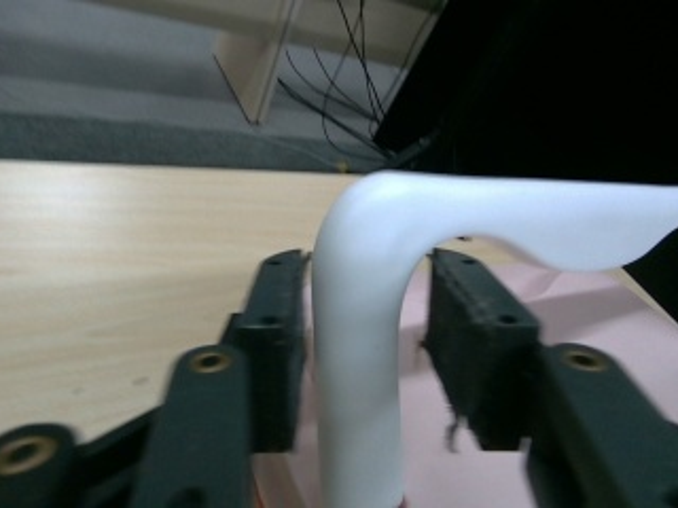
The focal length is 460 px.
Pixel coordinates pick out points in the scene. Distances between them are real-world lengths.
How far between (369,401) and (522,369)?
3.2 centimetres

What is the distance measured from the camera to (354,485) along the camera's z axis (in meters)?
0.096

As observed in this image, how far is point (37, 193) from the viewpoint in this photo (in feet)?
1.102

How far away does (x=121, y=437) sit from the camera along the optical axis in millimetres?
63

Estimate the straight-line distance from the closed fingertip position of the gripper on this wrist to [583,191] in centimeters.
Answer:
6.1

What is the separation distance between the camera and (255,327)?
7.4 cm

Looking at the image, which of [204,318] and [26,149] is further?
[26,149]

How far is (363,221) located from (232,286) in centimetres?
27.3

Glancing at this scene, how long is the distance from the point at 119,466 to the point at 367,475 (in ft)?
0.172

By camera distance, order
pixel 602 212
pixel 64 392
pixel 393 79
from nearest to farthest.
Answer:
1. pixel 602 212
2. pixel 64 392
3. pixel 393 79

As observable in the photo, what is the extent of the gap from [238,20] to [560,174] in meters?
1.059

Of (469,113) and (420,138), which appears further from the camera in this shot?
(420,138)

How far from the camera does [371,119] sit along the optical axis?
80.05 inches

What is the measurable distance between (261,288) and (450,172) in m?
1.538

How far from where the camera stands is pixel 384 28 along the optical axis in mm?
1596

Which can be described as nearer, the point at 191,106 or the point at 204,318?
the point at 204,318

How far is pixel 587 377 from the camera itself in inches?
2.55

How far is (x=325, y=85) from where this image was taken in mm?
2123

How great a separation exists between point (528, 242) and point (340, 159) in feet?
5.466

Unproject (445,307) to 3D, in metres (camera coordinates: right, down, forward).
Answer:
(0.021, 0.011, 0.092)

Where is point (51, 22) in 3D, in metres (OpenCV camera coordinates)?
(-1.082, -0.875, 1.700)

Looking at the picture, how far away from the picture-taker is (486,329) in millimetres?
75

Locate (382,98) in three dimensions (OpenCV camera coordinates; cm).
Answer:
(18.5, -66.7, 197.2)

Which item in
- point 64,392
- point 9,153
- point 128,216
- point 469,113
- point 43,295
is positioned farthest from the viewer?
point 469,113

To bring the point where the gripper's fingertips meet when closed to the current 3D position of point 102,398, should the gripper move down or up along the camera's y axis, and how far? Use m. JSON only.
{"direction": "down", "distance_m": 0.074}

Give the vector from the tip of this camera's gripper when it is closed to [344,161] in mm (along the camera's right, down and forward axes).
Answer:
(12, -355, 1627)

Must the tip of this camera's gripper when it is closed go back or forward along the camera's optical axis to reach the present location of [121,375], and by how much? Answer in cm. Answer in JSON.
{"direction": "forward", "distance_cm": 15.3}
